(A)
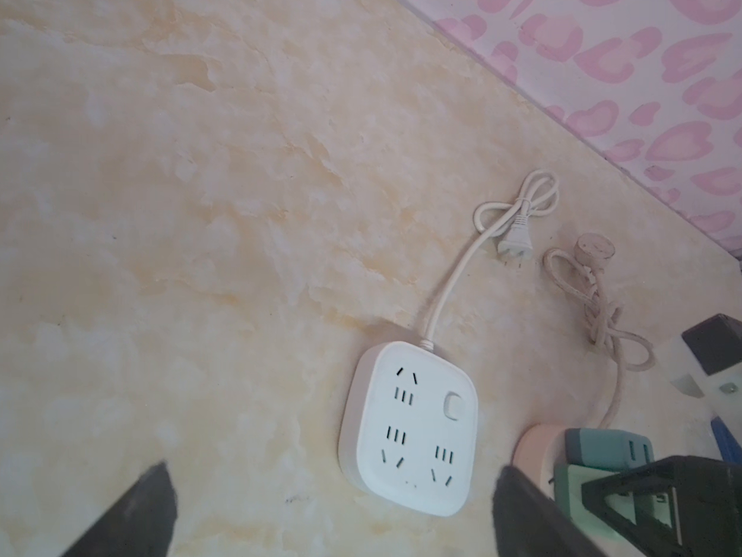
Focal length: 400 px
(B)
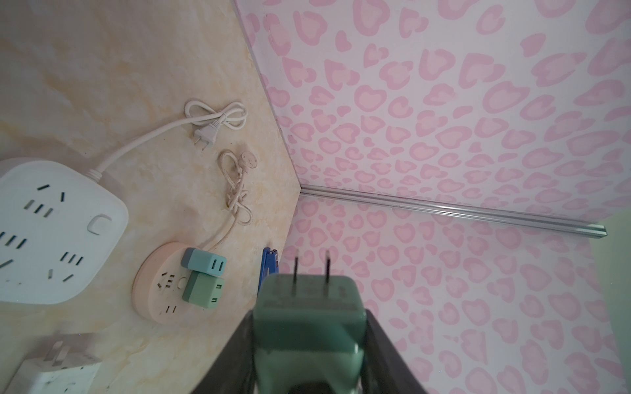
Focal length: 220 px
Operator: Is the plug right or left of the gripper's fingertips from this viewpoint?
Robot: left
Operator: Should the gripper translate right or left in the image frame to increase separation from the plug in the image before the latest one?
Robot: left
